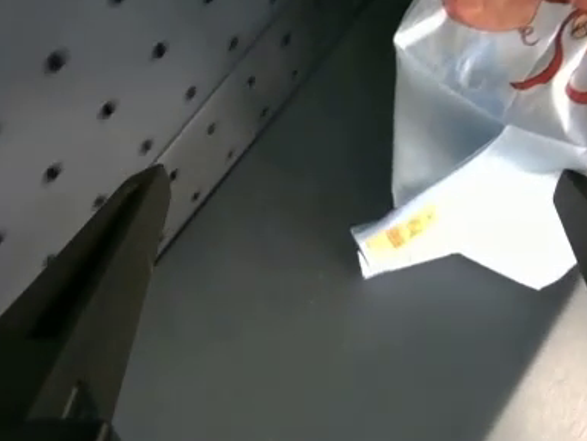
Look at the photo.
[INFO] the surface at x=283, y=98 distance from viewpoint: 22.7 cm.
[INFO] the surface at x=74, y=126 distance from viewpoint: 14.4 cm.
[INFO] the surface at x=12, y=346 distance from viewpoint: 7.9 cm.
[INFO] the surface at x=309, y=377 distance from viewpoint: 19.9 cm.
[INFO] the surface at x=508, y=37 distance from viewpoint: 11.4 cm.
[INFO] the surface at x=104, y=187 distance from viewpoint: 16.5 cm.
